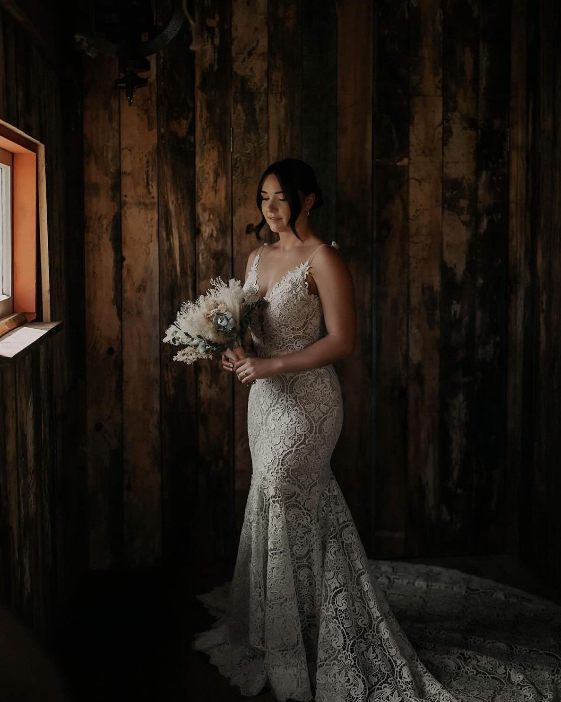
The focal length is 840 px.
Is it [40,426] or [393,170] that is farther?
[393,170]

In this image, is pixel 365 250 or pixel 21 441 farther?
pixel 365 250

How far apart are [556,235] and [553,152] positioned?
1.25 ft

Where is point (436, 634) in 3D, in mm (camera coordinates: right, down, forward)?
(618, 1120, 3308)

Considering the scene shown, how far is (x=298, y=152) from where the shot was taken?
4013mm

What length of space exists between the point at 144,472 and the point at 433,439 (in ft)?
4.78

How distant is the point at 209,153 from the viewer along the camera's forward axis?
13.1 feet

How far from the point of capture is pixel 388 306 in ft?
13.6

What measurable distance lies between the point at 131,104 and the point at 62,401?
1327mm

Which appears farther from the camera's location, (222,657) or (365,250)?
(365,250)

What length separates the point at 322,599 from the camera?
9.68ft

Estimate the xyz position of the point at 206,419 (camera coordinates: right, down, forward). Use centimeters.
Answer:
(-36, 34, 413)

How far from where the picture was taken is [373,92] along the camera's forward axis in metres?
4.01

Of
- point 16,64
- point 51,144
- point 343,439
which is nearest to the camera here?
point 16,64

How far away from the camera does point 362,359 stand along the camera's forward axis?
414 cm

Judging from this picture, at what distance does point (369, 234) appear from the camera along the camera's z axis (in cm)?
407

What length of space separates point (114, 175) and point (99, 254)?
38cm

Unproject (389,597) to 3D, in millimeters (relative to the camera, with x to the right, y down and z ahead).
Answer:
(492, 1110, 3766)

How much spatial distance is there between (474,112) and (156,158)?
157 centimetres

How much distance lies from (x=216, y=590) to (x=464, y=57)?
2789 mm

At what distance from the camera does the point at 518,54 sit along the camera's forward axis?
4042 millimetres

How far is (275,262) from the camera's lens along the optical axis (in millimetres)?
3179

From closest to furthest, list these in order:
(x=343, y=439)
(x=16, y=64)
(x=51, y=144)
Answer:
(x=16, y=64) → (x=51, y=144) → (x=343, y=439)
